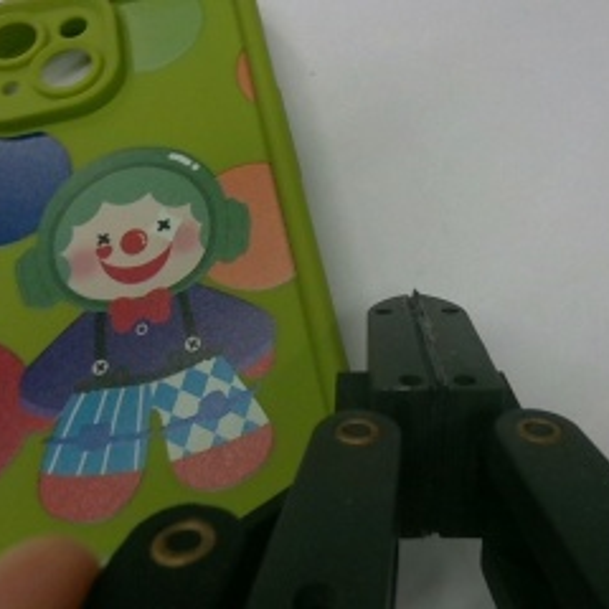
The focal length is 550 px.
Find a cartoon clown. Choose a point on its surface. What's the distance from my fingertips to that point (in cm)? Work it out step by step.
Where the fingertips would meet: at (415, 341), depth ~ 11.4 cm
Cartoon clown: at (168, 341), depth ~ 11.4 cm
Forward = object depth - fingertip depth = 11.4 - 11.4 = 0.0 cm
Right of the fingertips ~ -5.1 cm
Down from the fingertips ~ 0.0 cm
Distance = sqrt(forward**2 + right**2 + down**2) = sqrt(0.0**2 + (-5.1)**2 + 0.0**2) = 5.1 cm
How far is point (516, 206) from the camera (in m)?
0.13
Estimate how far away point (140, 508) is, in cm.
9.2
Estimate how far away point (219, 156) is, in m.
0.13
